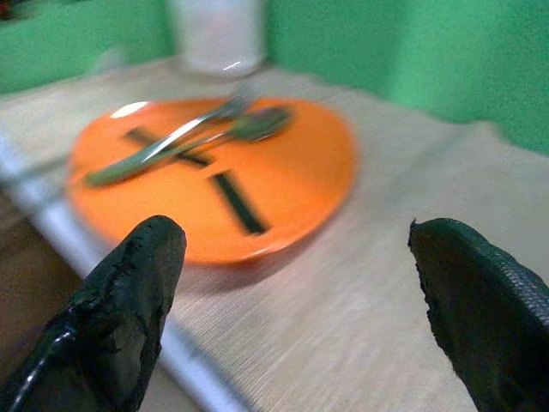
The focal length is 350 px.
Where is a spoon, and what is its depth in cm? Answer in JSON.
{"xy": [258, 124], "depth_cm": 31.9}
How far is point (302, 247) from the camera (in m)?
0.227
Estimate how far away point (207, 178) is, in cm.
27.7
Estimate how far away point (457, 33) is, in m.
0.323
